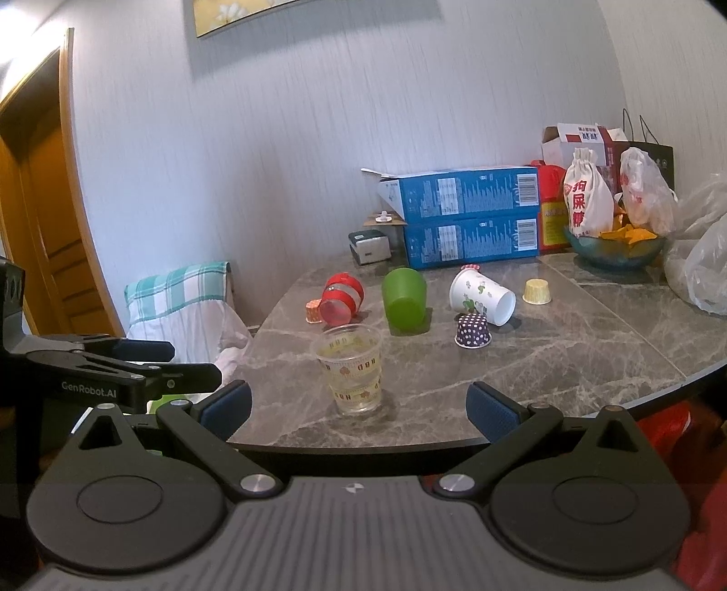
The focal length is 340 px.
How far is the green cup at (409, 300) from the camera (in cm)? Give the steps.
Actual size ≈ 6.2 cm
Opposite edges: (383, 301), (426, 300)
Apparent size = sqrt((426 - 383)^2 + (301 - 300)^2) = 43 px
Distance from the camera = focal length * actual size / apparent size = 340 * 6.2 / 43 = 49.0 cm
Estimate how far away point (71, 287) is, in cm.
115.3
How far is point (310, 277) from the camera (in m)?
0.832
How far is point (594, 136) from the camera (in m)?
0.686
